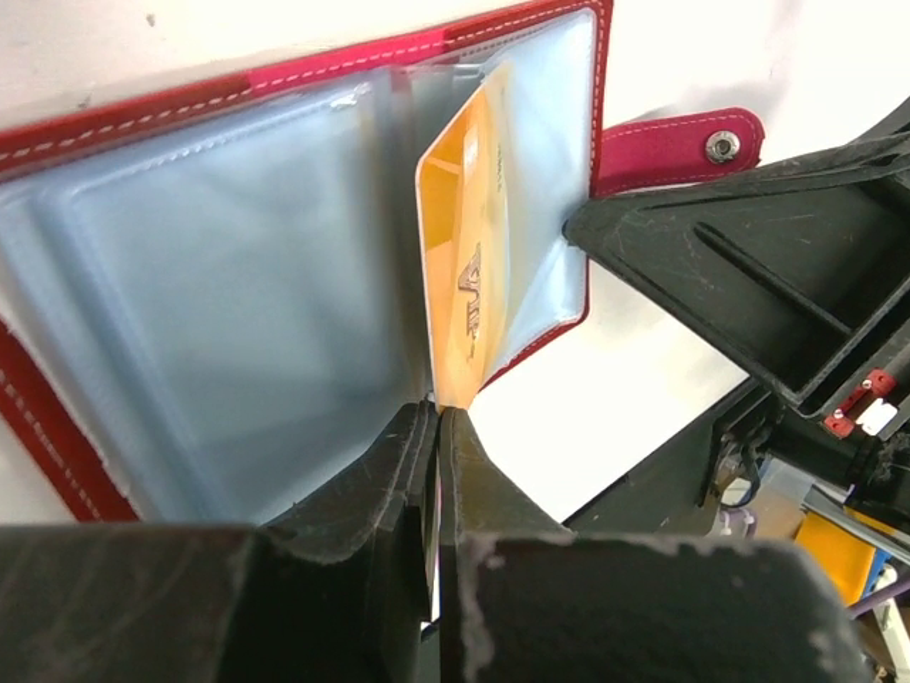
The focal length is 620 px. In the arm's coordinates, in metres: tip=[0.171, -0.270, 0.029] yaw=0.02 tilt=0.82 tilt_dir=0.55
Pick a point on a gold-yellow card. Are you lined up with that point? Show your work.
Gold-yellow card: at (461, 167)
Where the gripper would land if lowered straight down: (392, 385)
Gap right in the image: about 0.007 m
Gap up in the image: about 0.058 m
Image right, in the arm's axes = (cos(yaw), sin(yaw)) = (cos(0.02), sin(0.02)) = (1.000, 0.020)
Image up, in the arm's axes = (-sin(yaw), cos(yaw)) = (-0.020, 1.000)
Move = gap right * image right + gap up * image up = 0.007 * (1.000, 0.020) + 0.058 * (-0.020, 1.000) = (0.006, 0.058) m
New position = tip + move = (0.171, -0.270) + (0.006, 0.058) = (0.177, -0.212) m
Length of the move = sqrt(0.006^2 + 0.058^2) = 0.058 m
Lined up (within 0.02 m)? 0.058 >= 0.02, so no
